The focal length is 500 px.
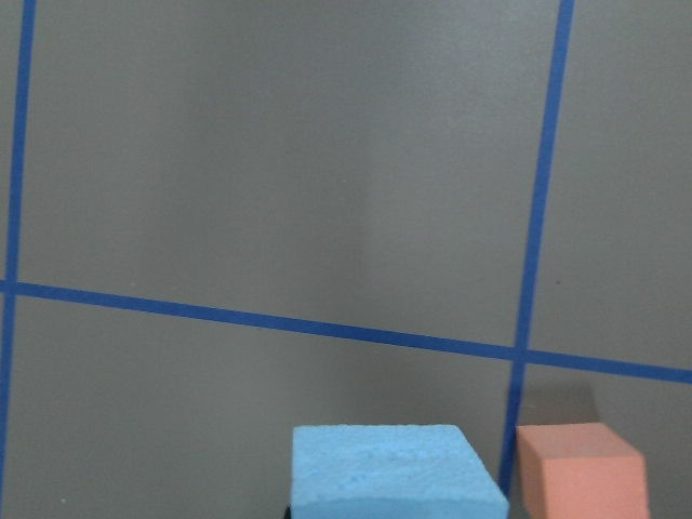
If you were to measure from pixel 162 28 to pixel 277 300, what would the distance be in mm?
221

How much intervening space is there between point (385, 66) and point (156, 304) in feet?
0.812

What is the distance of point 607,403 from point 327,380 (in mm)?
206

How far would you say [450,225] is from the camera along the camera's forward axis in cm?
36.5

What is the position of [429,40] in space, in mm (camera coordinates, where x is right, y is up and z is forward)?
(60, 157, 360)

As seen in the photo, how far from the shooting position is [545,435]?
0.349 meters

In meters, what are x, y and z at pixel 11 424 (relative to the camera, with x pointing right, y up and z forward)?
(-0.266, -0.133, 0.395)

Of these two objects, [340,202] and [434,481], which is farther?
[340,202]

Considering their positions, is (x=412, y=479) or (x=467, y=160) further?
(x=467, y=160)

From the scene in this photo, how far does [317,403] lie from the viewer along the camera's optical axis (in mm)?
378

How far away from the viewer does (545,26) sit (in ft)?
1.162

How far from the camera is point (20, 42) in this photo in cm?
38.1

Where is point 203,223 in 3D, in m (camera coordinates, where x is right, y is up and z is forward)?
(-0.108, 0.026, 0.377)

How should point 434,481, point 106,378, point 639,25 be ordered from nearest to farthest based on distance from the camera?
point 434,481 < point 639,25 < point 106,378

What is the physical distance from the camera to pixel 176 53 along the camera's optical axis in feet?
1.223

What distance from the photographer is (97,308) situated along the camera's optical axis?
1.265 ft

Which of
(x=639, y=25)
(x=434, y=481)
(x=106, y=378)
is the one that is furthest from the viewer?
(x=106, y=378)

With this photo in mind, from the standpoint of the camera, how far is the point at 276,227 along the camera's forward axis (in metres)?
0.374

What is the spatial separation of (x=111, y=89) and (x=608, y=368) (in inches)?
16.65

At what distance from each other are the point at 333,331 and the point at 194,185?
0.152 meters

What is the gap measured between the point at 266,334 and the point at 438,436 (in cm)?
23.8

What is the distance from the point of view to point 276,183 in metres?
0.372
